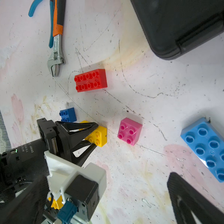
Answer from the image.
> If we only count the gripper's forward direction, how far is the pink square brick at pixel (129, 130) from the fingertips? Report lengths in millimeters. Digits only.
102
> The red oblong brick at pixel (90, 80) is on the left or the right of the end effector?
left
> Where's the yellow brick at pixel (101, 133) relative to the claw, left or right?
left
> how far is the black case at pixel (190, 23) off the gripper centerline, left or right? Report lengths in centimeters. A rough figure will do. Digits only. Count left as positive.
-7
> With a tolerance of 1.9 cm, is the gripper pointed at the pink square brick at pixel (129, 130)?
No.
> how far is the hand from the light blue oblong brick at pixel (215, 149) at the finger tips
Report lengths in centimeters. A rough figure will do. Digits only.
13
